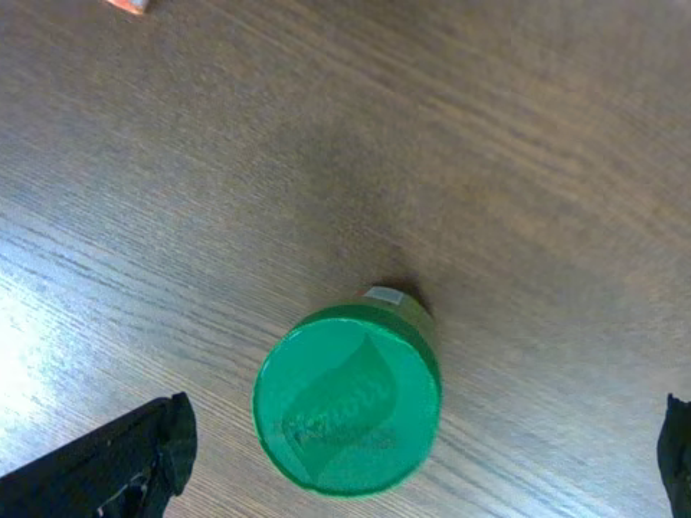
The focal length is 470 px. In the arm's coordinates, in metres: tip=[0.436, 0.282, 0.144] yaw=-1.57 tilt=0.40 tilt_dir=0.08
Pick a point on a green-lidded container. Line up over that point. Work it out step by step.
Green-lidded container: at (347, 390)
Going straight down, the gripper lands at: (421, 355)
Offset right in the image ≈ -0.025 m
Offset up in the image ≈ -0.013 m
Image right, in the arm's axes = (cos(yaw), sin(yaw)) = (cos(-1.57), sin(-1.57)) = (0.001, -1.000)
Image up, in the arm's axes = (-sin(yaw), cos(yaw)) = (1.000, 0.001)
Move = offset right × image right + offset up × image up = -0.025 × (0.001, -1.000) + (-0.013) × (1.000, 0.001) = (-0.013, 0.025) m
Goal = tip + move = (0.436, 0.282) + (-0.013, 0.025) = (0.423, 0.307) m
Length of the move = √((-0.013)² + 0.025²) = 0.028 m
Lined up to begin with (within 0.02 m)? 0.028 ≥ 0.02, so no
